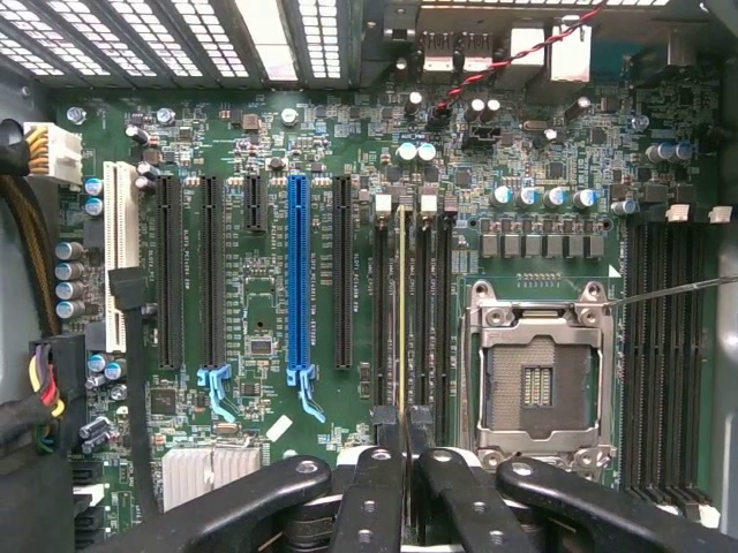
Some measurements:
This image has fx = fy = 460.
Operator: Depth of the open processor socket at (540, 375) from the viewer in mm?
Robot: ~224 mm
Operator: The spot at (640, 130) — depth in mm?
Robot: ~223 mm
Operator: i need the depth for the spot at (273, 431)
[mm]
Robot: ~222 mm
Operator: Checking: how far is the spot at (664, 126) from my camera right now in mm?
Robot: ~224 mm
Operator: Which is nearer to us in this shot, the spot at (557, 497) or the spot at (269, 108)?
Robot: the spot at (557, 497)
Operator: Check whether the distance from the camera to the spot at (550, 394) is below 500 mm.
Robot: yes
Operator: how far away is the spot at (203, 210) from the camera in this shot
[mm]
Robot: ~210 mm
Operator: Could you tell me how far apart the open processor socket at (540, 375) and the spot at (203, 210) really are in mm?
Robot: ~180 mm
